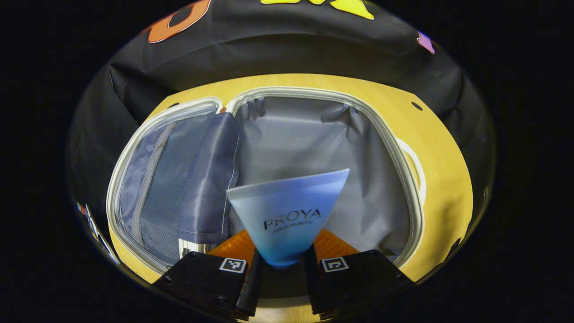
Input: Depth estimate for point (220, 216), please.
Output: 11 cm
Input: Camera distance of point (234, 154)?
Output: 15 cm
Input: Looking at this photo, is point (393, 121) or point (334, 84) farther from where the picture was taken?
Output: Point (334, 84)
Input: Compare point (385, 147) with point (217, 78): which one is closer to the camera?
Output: Point (385, 147)
